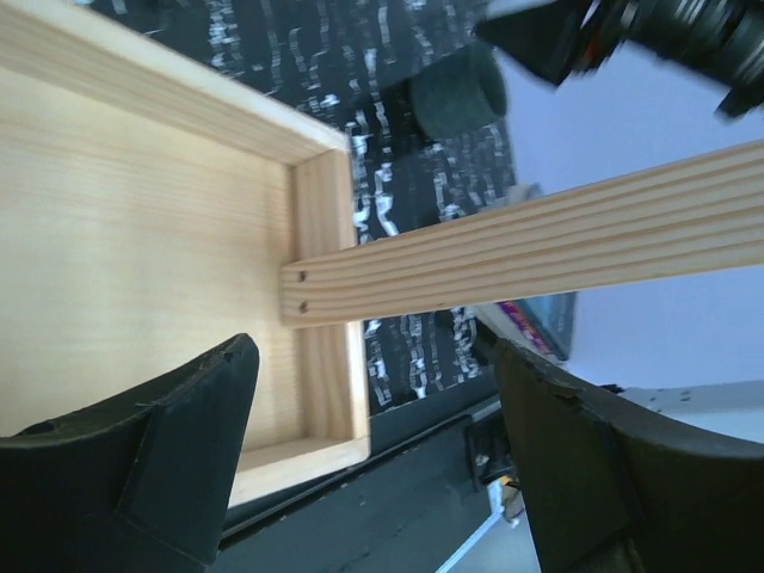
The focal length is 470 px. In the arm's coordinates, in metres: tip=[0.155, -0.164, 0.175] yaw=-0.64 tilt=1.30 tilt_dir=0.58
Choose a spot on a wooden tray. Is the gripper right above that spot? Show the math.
Wooden tray: pixel (162, 188)
Going straight down, the gripper lands at: (138, 375)
Gap right in the picture ≈ -0.002 m
Gap up in the picture ≈ 0.110 m
Picture right, in the arm's axes = (cos(yaw), sin(yaw)) = (cos(-0.64), sin(-0.64)) = (0.802, -0.597)
Picture up, in the arm's axes = (-sin(yaw), cos(yaw)) = (0.597, 0.802)
Move = gap right * picture right + gap up * picture up = -0.002 * (0.802, -0.597) + 0.110 * (0.597, 0.802) = (0.064, 0.089) m
New position = tip + move = (0.155, -0.164) + (0.064, 0.089) = (0.219, -0.075) m
Length of the move = sqrt(0.064^2 + 0.089^2) = 0.110 m
Lined up (within 0.02 m)? 0.110 >= 0.02, so no
